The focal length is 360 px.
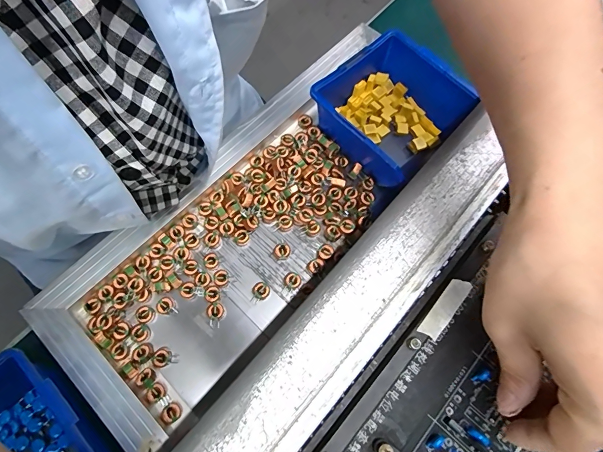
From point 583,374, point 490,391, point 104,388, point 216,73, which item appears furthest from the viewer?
point 104,388

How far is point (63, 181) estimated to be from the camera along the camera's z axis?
185 millimetres

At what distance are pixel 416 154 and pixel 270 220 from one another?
171mm

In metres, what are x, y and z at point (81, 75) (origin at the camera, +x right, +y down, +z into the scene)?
(-0.107, -0.073, 0.164)

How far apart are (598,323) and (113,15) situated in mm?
239

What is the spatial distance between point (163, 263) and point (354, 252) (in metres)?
0.19

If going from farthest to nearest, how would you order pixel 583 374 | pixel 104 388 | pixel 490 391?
pixel 104 388 → pixel 490 391 → pixel 583 374

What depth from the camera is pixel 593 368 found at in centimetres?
14.5

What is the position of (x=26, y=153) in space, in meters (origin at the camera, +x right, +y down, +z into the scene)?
(-0.133, -0.035, 0.161)

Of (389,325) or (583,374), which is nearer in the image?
(583,374)

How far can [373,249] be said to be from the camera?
230 mm

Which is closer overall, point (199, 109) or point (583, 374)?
point (583, 374)

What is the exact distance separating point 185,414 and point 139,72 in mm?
260

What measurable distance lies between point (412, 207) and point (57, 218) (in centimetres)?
22.3

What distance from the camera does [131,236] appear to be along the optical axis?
323 millimetres

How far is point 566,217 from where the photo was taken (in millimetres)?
160

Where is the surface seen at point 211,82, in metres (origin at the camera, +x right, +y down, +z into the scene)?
(-0.051, -0.080, 0.195)

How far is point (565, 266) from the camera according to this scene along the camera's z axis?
15.6cm

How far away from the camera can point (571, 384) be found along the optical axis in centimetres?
14.9

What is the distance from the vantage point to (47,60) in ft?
0.51

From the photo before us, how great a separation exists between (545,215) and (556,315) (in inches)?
1.64

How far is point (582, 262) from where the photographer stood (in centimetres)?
15.5
